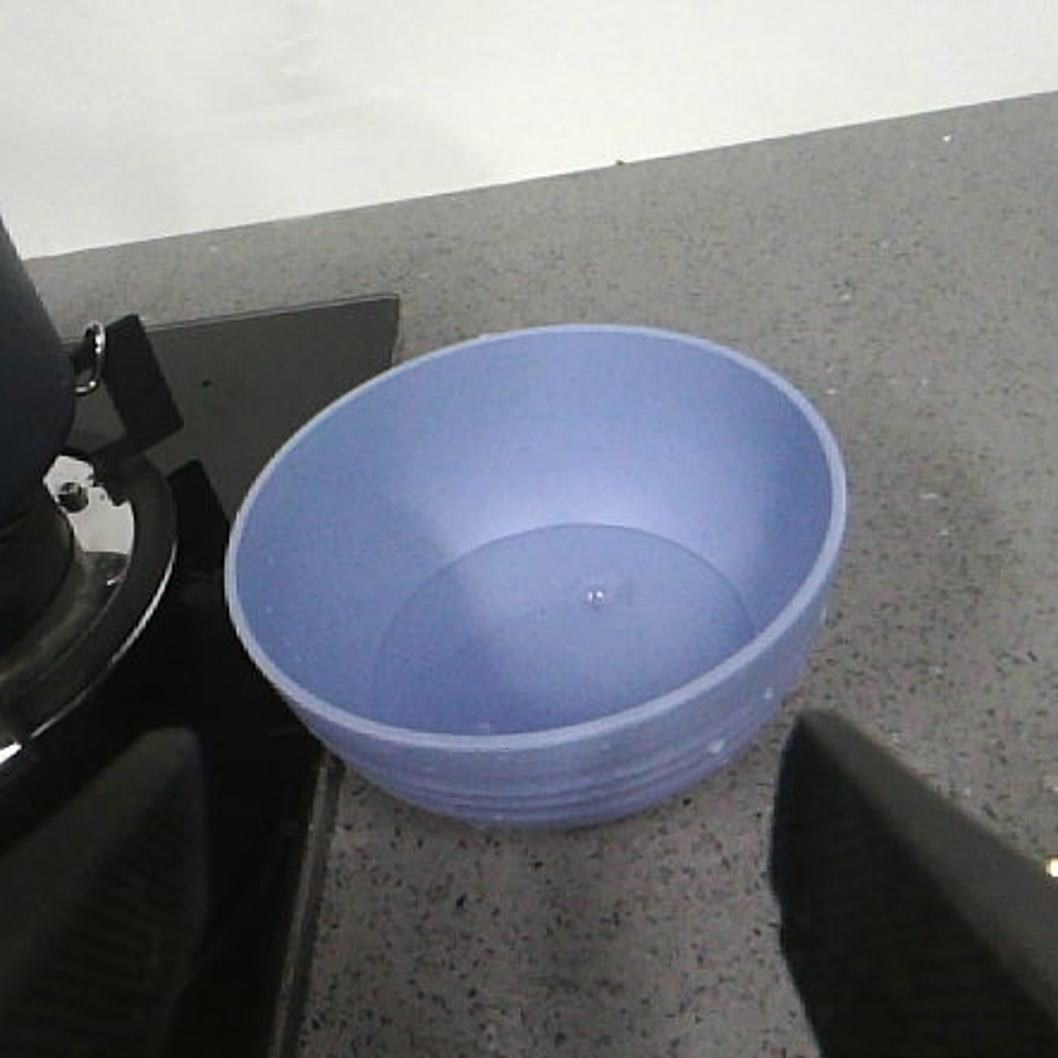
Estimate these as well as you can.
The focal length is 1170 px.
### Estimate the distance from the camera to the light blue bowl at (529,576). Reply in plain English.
From the viewpoint of this photo, the light blue bowl at (529,576) is 34.8 centimeters away.

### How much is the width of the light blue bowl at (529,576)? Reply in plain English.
The width of the light blue bowl at (529,576) is 13.9 centimeters.

